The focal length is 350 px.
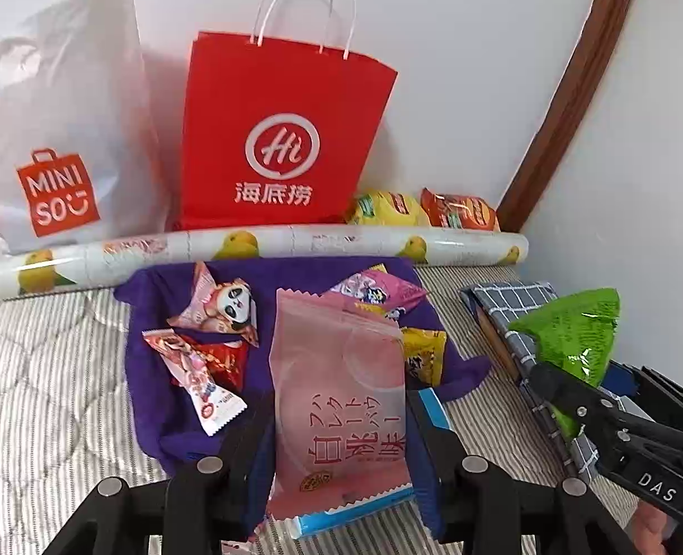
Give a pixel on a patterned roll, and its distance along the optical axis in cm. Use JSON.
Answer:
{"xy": [258, 253], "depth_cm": 39.3}

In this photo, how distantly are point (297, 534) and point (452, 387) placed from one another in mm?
220

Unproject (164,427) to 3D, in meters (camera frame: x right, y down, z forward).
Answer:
(-0.140, 0.114, 0.224)

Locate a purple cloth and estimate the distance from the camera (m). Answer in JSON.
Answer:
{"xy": [151, 382], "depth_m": 0.251}

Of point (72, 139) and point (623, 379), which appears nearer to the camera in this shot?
point (623, 379)

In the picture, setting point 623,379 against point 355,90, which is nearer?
point 623,379

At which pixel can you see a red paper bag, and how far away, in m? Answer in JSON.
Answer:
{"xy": [280, 141], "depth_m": 0.362}

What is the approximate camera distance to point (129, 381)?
0.797 ft

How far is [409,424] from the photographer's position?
0.330 ft

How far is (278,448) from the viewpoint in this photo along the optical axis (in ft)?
0.308

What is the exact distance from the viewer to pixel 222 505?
6.3 cm

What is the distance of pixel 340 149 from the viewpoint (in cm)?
39.7

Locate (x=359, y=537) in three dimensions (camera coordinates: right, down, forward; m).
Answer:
(0.016, 0.221, 0.232)

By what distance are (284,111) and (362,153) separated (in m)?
0.117

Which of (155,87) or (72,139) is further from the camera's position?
(155,87)

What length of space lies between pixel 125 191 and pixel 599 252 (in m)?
0.817

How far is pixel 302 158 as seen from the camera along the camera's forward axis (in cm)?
38.7

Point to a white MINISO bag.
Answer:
(62, 146)

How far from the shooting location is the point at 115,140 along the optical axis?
263 millimetres

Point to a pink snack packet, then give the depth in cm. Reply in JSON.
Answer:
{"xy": [339, 399], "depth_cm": 10.3}

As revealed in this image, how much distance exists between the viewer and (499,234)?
0.588 meters

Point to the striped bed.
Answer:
(39, 399)

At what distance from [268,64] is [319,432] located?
33.4cm
